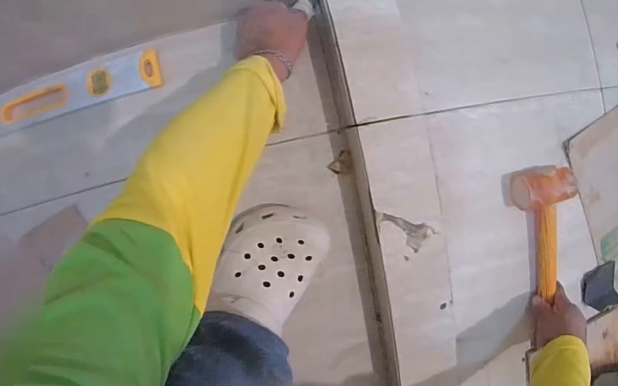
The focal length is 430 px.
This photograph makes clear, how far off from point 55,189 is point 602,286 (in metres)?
0.866

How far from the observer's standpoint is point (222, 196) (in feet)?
0.993

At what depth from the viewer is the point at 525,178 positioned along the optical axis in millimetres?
540

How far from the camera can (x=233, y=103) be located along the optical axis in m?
0.348

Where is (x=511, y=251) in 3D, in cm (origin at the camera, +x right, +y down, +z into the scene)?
(29.7, 8.2, 58.0)

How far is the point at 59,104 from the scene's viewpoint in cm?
49.6

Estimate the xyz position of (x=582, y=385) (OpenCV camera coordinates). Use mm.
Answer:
(323, 219, 393)

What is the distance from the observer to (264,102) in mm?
381

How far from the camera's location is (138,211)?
0.819 feet

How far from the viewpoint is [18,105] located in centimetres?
48.9

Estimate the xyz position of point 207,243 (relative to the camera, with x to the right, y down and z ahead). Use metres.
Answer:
(-0.066, 0.033, 0.278)

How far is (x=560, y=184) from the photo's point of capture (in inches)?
20.77

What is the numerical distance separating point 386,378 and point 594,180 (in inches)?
17.77

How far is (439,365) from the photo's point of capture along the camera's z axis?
53.2cm
